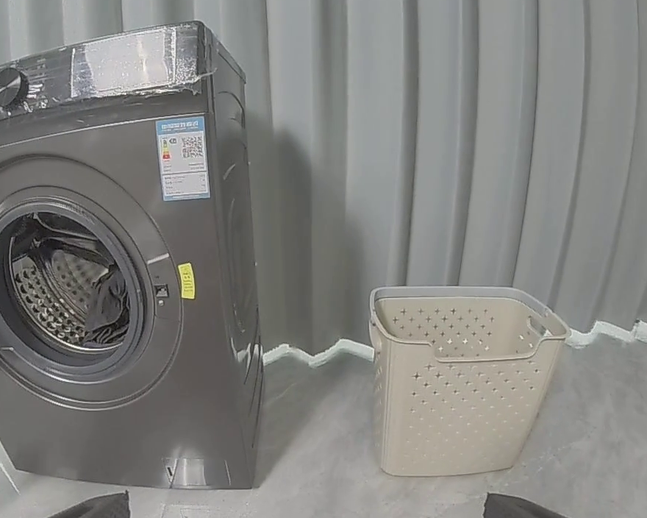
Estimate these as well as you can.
Looking through the camera, the clothes located at column 104, row 296 is about sixty-eight centimetres away.
The distance from the laundry basket located at column 459, row 399 to the pleated curtain located at column 505, row 38 is ninety-nine centimetres.
The actual distance between the washing machine located at column 208, row 330 and the clothes located at column 104, row 296 is close to twenty-eight centimetres.
